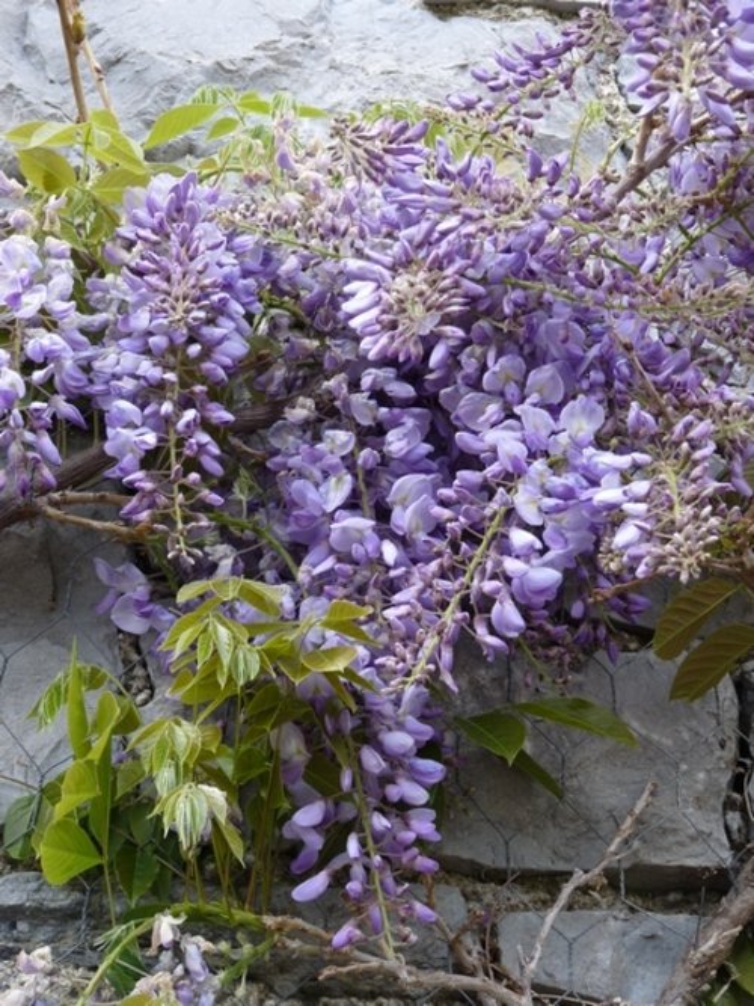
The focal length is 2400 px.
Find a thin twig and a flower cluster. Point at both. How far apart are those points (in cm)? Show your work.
Thin twig: pixel (95, 524), depth ≈ 142.8 cm
Flower cluster: pixel (172, 350), depth ≈ 145.3 cm
Offset in the image plane ≈ 11.4 cm
Depth offset = 145.3 - 142.8 = 2.5 cm
Distance = √(offset in the image plane² + depth offset²) = √(11.4² + 2.5²) = 11.7 cm
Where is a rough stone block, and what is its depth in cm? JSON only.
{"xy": [600, 783], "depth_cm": 153.2}
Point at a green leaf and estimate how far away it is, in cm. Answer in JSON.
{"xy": [579, 717], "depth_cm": 147.9}
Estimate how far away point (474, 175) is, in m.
1.43
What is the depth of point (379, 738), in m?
1.40
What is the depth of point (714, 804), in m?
1.54
